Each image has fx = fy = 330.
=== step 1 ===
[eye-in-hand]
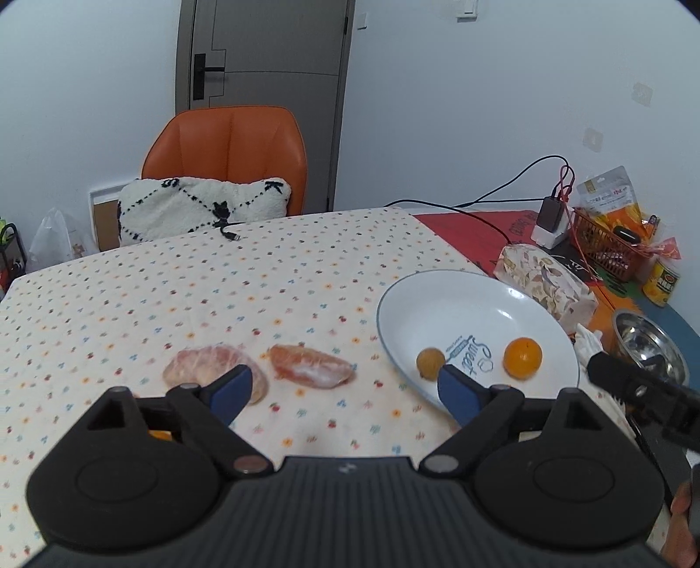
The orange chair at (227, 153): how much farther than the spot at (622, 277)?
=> About 12.5 in
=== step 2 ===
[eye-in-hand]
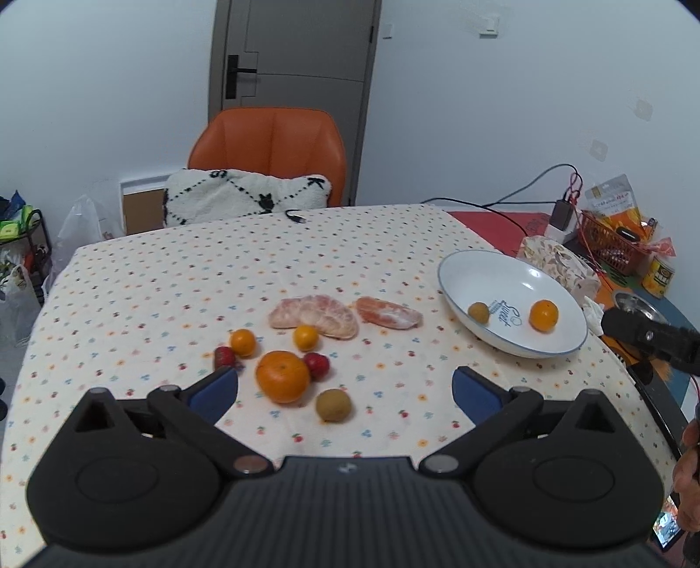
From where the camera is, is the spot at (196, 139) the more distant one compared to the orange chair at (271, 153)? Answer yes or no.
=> Yes
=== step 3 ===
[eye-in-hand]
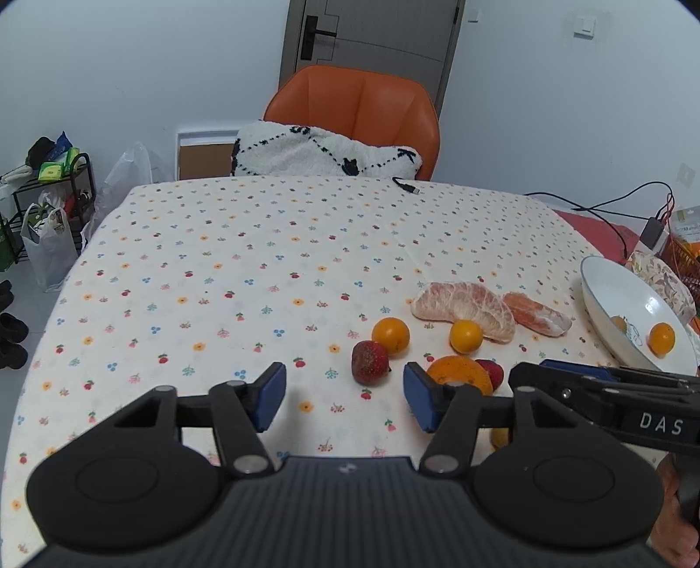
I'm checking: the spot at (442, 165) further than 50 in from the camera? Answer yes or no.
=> Yes
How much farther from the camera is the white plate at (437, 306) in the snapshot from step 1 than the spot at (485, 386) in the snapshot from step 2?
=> 9.1 in
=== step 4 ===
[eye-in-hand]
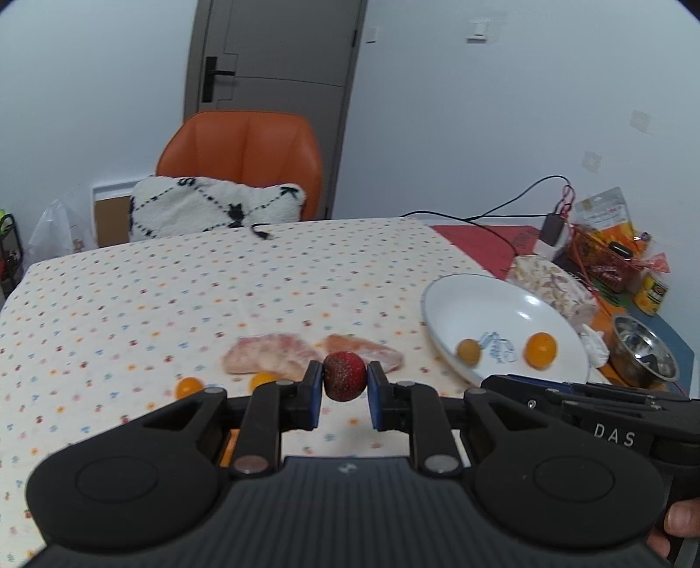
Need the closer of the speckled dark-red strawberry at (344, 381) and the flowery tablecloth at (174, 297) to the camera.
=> The speckled dark-red strawberry
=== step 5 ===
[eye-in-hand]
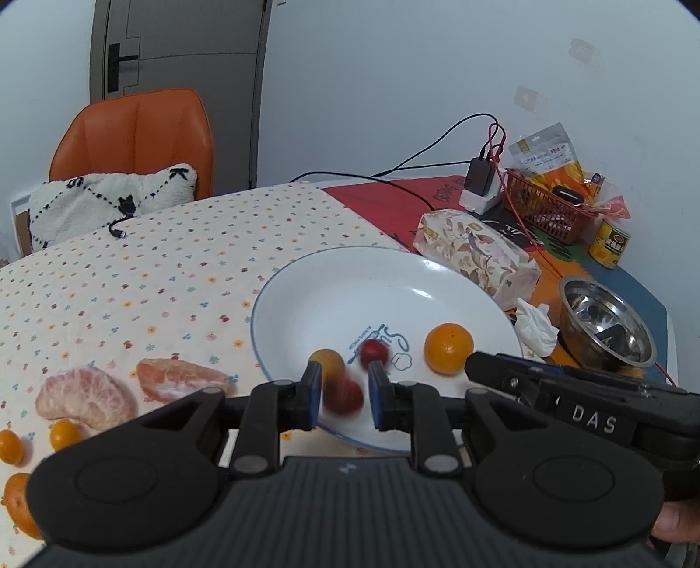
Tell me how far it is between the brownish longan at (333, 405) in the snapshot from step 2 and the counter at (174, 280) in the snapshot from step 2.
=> About 10.3 in
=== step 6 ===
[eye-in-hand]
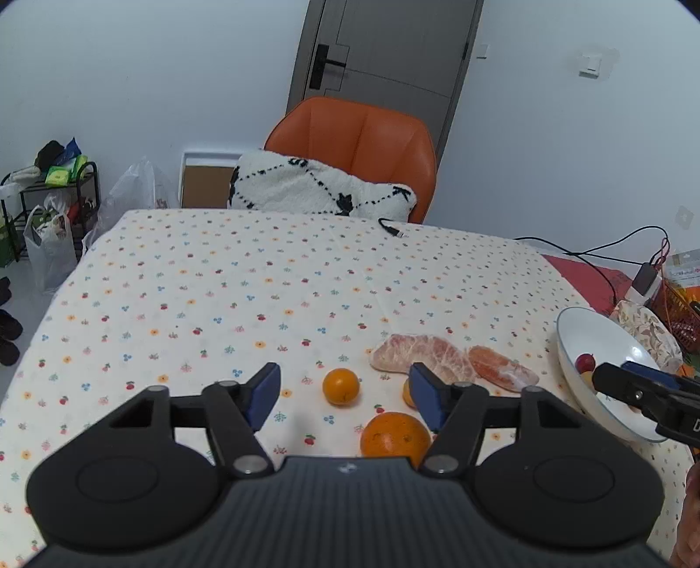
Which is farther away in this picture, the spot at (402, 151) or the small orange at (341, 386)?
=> The spot at (402, 151)
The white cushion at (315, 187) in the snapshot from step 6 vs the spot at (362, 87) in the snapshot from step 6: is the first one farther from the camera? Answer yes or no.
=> No
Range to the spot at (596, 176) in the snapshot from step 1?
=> About 21.8 in
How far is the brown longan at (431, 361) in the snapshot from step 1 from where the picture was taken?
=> About 10.2 in
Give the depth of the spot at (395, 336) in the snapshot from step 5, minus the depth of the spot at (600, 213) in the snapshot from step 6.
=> -20.5 in
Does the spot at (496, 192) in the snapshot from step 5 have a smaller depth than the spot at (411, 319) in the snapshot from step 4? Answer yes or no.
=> No
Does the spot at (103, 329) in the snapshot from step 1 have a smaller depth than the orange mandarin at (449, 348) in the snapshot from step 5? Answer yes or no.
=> No
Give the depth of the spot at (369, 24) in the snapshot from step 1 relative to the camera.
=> About 46.9 in
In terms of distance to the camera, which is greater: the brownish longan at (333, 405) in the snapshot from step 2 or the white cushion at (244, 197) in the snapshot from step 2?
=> The white cushion
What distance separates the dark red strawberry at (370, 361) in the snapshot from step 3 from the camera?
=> About 7.3 in
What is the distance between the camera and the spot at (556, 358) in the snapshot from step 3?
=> About 9.2 in
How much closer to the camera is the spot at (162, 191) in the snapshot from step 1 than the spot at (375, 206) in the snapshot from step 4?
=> 34.4 in
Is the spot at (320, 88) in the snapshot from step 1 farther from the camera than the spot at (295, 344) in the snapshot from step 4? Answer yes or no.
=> Yes
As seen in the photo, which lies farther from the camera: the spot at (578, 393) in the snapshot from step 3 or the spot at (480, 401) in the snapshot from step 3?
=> The spot at (578, 393) in the snapshot from step 3
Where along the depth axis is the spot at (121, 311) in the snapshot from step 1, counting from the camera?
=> About 11.8 in
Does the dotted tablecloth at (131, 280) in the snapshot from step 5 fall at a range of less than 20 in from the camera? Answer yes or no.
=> Yes
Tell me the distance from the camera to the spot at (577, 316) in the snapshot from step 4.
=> About 14.3 in
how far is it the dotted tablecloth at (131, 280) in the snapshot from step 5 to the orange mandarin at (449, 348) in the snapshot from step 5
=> About 12.0 in
